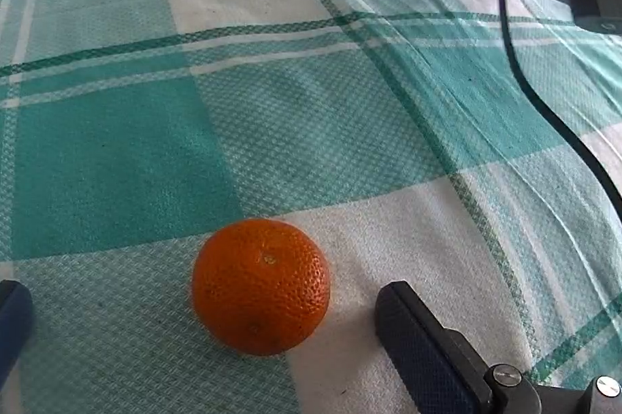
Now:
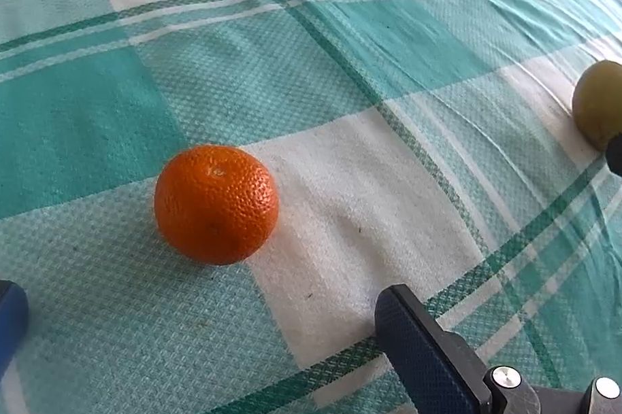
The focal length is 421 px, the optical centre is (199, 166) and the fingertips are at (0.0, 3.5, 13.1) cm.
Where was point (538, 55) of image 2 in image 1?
[618, 121]
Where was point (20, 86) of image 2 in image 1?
[66, 110]
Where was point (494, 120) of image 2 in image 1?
[568, 200]
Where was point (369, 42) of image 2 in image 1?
[449, 97]
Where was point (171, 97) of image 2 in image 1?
[228, 144]
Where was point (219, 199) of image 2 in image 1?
[265, 295]
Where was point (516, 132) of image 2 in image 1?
[589, 215]
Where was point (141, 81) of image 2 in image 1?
[197, 120]
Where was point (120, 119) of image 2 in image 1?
[167, 163]
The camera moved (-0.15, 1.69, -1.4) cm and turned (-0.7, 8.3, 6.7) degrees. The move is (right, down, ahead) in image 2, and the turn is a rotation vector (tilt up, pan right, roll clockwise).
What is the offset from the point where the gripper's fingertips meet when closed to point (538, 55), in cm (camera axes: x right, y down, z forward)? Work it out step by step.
Match in image 1: (618, 121)
Lens distortion: too large to triangulate
Estimated depth ≈ 20.3 cm
Right of the camera ≈ 22.4 cm
Down from the camera ≈ -7.4 cm
From the fingertips = (right, down, depth) - fingertips = (22.4, -7.4, 20.3) - (0.0, 3.5, 13.1) = (22.4, -10.9, 7.2) cm
Between the fingers? no
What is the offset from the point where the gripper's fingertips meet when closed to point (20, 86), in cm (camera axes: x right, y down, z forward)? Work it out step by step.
Match in image 1: (66, 110)
Lens distortion: too large to triangulate
Estimated depth ≈ 16.2 cm
Right of the camera ≈ -7.4 cm
Down from the camera ≈ -3.3 cm
From the fingertips = (right, down, depth) - fingertips = (-7.4, -3.3, 16.2) - (0.0, 3.5, 13.1) = (-7.4, -6.8, 3.1) cm
Between the fingers? no
